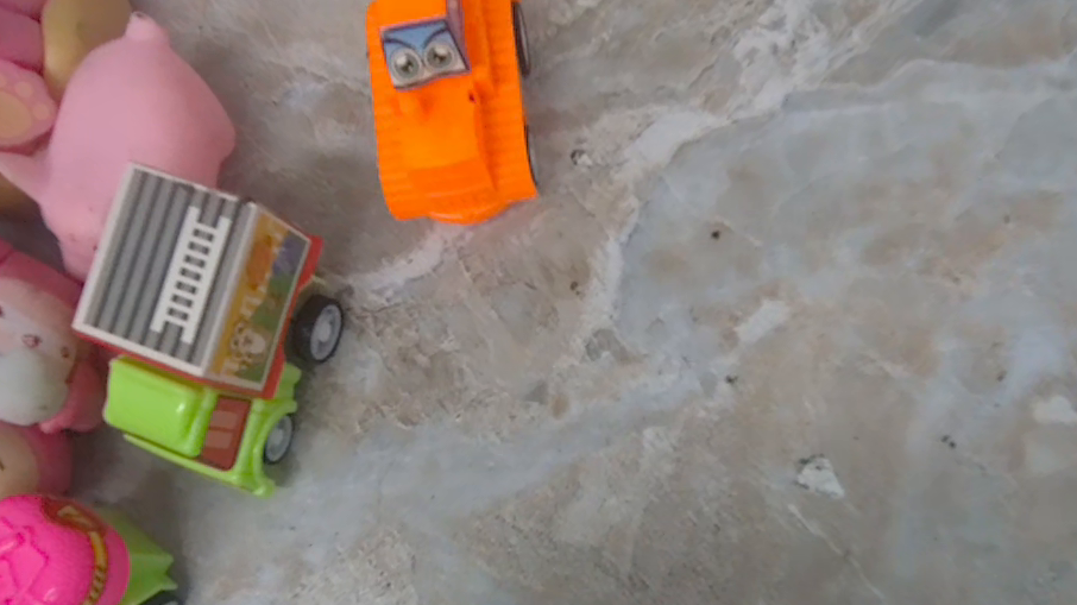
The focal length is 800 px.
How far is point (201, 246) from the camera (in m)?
0.132
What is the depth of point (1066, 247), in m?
0.146
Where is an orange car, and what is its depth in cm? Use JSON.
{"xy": [451, 67], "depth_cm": 13.9}
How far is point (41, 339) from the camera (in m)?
0.137
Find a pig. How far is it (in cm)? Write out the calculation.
Location: (142, 111)
Endpoints: (35, 199), (202, 80)
Size in pixels = √((202 - 35)² + (199 - 80)²) = 205 px
True size ≈ 3.7 cm
Depth = focal length × true size / size in pixels = 800 × 3.7 / 205 = 14.4 cm
